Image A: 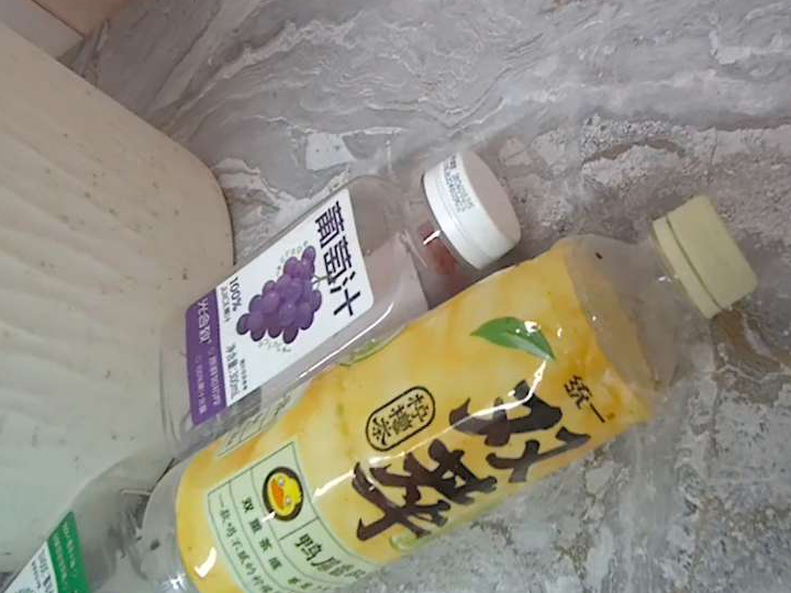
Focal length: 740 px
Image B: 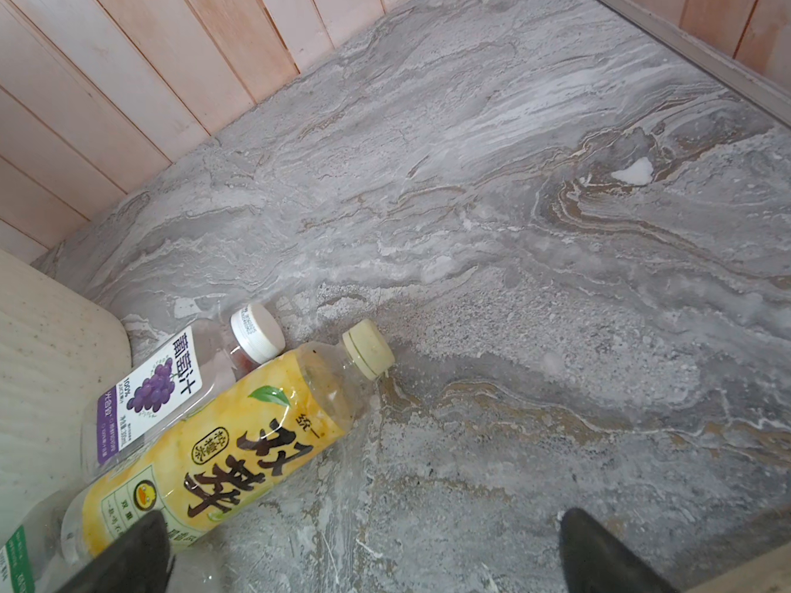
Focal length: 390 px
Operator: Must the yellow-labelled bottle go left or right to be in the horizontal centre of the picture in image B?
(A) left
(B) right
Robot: B
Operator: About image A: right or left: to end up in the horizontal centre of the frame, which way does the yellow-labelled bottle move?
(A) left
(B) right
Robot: A
